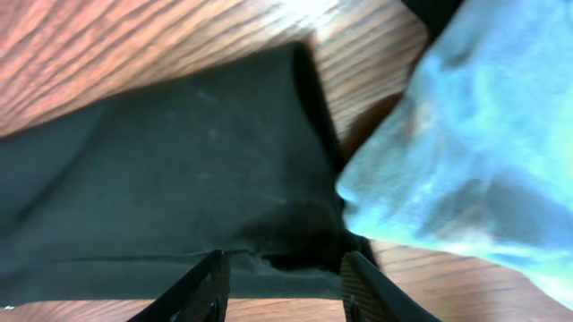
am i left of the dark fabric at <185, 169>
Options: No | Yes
No
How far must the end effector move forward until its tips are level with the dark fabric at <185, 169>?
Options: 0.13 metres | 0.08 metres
0.08 metres
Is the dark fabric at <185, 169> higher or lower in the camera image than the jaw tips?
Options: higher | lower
higher
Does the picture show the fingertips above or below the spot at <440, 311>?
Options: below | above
above
